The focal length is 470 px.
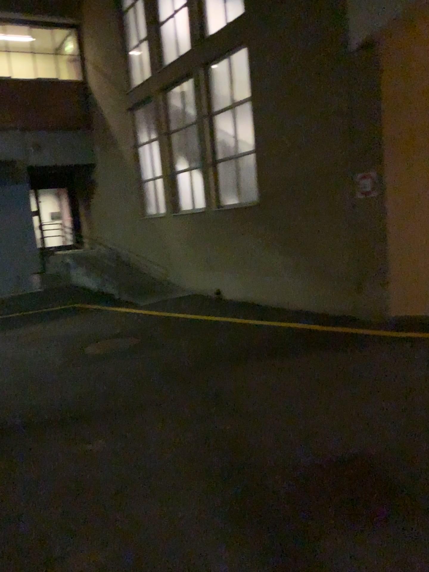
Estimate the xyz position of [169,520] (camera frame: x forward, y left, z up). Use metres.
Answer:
(2.49, 0.23, -1.27)

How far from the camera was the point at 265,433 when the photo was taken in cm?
342

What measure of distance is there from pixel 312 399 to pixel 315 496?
137 cm

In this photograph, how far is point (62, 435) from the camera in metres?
3.77

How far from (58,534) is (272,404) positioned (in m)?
1.98

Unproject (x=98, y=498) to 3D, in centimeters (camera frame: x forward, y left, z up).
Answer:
(279, 68, -129)

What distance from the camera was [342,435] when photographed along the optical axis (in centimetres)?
327

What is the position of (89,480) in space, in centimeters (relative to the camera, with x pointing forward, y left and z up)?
(301, 79, -128)

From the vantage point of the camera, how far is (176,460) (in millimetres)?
3145

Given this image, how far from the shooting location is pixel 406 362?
461 cm

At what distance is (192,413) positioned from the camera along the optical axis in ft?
12.9

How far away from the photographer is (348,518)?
7.81 feet

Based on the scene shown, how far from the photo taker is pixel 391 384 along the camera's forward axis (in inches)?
161

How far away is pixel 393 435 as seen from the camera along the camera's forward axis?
3207 millimetres
